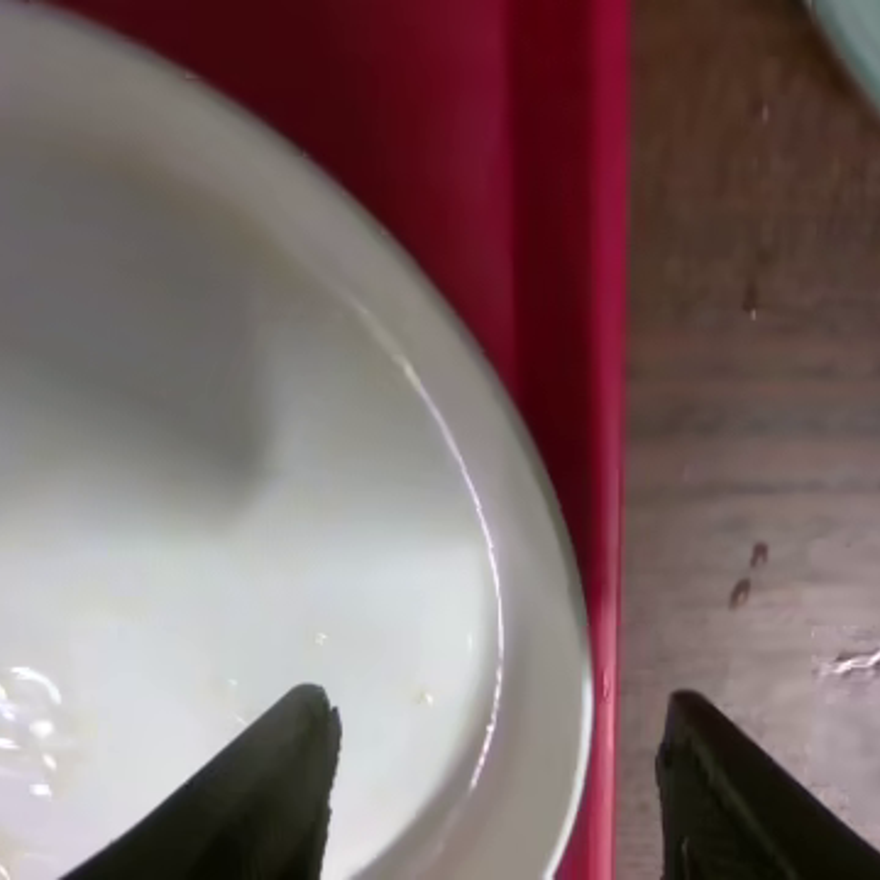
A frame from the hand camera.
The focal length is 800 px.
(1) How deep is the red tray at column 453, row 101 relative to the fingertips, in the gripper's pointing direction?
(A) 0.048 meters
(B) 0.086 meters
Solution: A
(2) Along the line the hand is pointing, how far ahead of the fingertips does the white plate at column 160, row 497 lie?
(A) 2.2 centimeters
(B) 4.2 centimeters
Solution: B
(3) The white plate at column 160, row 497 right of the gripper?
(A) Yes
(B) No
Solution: B
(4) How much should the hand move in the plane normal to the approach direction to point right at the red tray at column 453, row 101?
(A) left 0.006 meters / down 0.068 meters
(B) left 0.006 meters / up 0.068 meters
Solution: B
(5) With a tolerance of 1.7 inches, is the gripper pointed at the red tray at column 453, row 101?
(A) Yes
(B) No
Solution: B
